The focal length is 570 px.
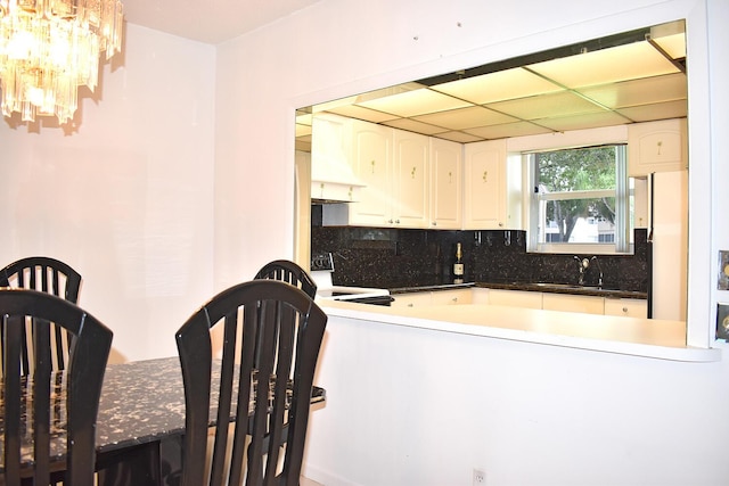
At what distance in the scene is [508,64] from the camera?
2.35 metres

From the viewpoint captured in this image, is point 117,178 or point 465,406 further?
point 117,178

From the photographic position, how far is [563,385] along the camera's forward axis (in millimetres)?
2082

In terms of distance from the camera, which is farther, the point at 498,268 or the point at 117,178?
the point at 498,268

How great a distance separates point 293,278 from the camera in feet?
7.76

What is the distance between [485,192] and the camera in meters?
5.28

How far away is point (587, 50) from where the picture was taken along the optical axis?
2.14 m

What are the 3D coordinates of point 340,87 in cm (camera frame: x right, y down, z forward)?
(-13, -81, 293)

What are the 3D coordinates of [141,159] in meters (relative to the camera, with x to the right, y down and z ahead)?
(-1.36, -0.51, 3.47)

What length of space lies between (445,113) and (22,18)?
114 inches

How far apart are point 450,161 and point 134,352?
3249 millimetres

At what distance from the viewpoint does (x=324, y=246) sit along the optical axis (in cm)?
465

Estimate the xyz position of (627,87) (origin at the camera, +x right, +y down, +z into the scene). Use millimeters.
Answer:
(1573, -935, 3396)

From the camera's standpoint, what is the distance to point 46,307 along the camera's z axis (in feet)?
3.40

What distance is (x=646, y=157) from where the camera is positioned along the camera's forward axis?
439cm

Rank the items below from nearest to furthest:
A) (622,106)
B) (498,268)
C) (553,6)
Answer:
(553,6), (622,106), (498,268)

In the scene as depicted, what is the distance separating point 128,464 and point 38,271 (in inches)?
73.3

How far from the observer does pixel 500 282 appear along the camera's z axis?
17.8 feet

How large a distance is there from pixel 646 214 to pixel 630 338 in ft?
10.1

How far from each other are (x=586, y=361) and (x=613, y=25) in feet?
3.90

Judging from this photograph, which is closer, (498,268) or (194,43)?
(194,43)

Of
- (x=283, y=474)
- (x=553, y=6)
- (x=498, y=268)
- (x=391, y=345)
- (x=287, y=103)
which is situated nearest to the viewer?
(x=283, y=474)

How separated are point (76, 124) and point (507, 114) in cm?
288
